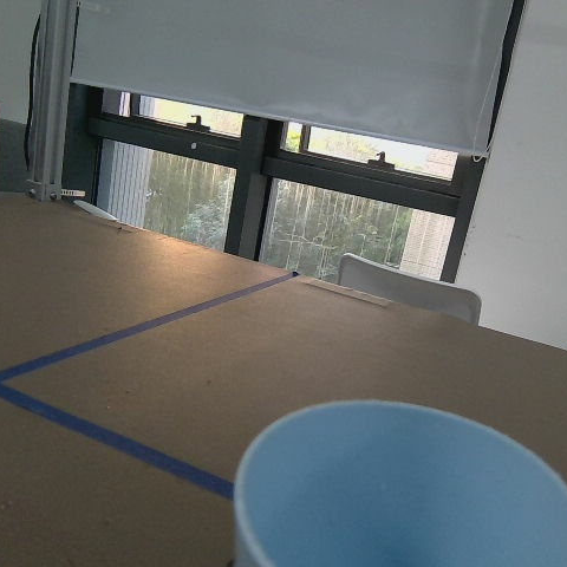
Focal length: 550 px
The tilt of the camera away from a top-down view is 74°.
